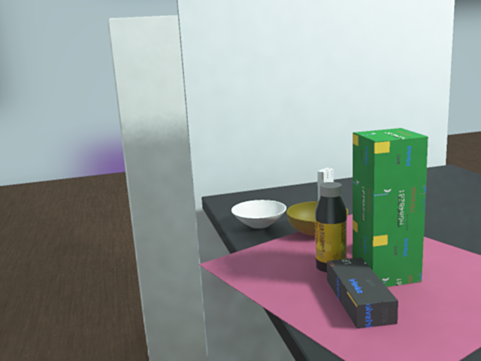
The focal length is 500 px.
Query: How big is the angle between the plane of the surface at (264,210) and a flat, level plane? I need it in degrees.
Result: 44
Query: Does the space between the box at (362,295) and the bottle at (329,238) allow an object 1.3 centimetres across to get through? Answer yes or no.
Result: yes
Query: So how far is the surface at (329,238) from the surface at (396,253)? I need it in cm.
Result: 9.1
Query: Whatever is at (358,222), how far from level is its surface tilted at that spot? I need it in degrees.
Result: 90
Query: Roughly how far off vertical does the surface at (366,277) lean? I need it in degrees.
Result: 90
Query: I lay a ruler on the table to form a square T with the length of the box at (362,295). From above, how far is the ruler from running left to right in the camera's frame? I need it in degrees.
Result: 6
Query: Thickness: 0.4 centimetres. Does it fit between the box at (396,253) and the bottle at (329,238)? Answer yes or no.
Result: yes
